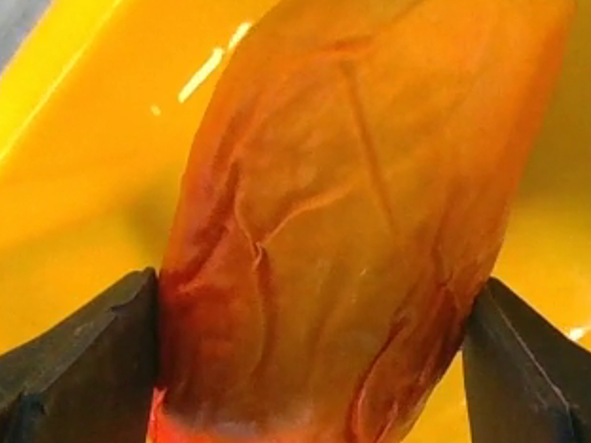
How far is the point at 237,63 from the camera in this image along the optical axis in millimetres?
125

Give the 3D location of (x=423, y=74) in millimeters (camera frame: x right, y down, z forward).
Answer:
(18, -21, 116)

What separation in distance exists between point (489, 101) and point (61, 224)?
10.9 cm

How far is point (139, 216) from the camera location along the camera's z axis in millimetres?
208

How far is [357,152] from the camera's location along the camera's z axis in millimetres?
116

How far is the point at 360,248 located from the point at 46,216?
0.091 metres

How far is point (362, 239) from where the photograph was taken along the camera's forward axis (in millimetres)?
117

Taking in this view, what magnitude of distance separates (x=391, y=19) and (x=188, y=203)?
0.041 metres

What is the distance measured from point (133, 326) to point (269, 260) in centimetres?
2.1

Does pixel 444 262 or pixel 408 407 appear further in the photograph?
pixel 444 262

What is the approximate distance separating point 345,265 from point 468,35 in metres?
0.038

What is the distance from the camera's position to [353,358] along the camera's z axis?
0.119 metres

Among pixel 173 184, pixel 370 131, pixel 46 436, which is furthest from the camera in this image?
pixel 173 184

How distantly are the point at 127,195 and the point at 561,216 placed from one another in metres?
0.101

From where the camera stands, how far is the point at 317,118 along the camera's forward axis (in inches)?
4.60

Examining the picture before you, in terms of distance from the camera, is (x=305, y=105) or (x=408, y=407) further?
(x=305, y=105)

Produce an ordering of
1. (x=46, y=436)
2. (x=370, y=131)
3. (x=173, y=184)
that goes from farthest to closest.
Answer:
1. (x=173, y=184)
2. (x=370, y=131)
3. (x=46, y=436)

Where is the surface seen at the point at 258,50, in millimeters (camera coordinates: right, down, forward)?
(-5, -26, 123)

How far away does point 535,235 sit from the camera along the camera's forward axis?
0.166m

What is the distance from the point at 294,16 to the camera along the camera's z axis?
4.77 inches

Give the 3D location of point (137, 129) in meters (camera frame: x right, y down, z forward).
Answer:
(-0.032, -0.019, 0.171)

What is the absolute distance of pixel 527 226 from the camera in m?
0.166
